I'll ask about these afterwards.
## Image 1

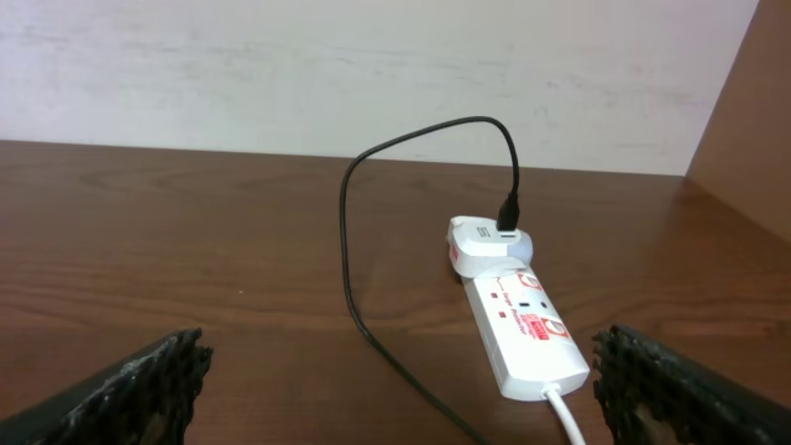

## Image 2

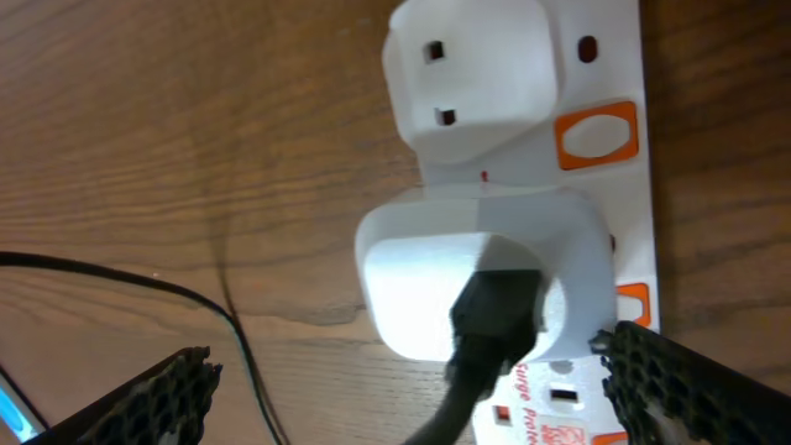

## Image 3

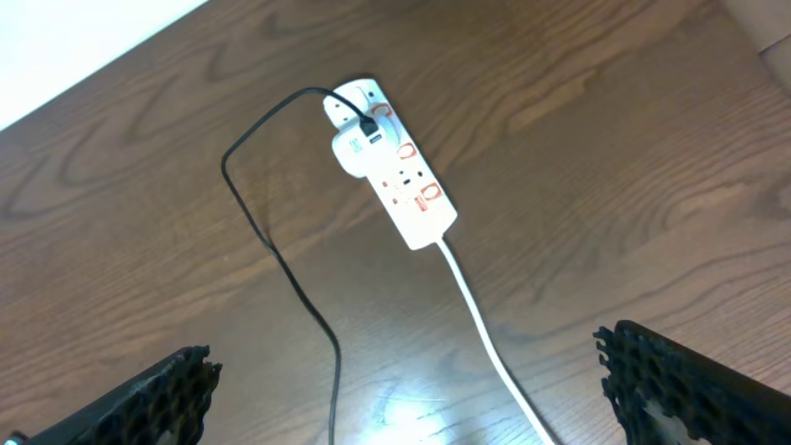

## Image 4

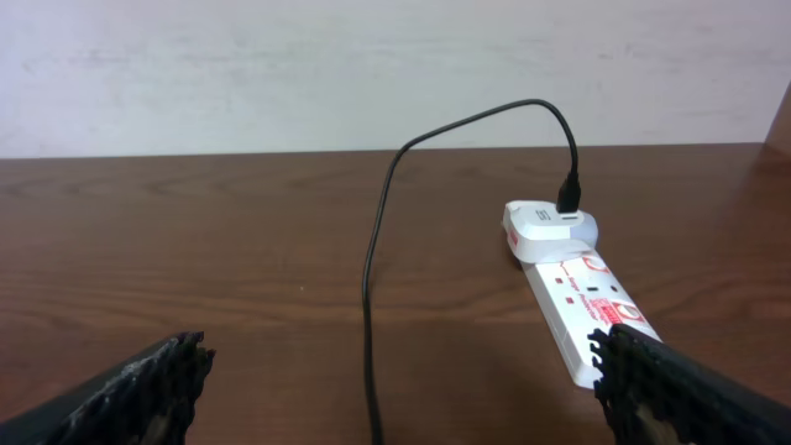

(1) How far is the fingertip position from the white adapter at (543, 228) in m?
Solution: Estimated at 0.255 m.
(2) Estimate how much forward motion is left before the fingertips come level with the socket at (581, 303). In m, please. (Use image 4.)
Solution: Approx. 0.166 m.
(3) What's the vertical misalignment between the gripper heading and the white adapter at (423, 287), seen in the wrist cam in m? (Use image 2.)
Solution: The white adapter at (423, 287) is 0.011 m up.
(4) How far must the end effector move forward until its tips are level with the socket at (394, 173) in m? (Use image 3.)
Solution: 0.354 m ahead.
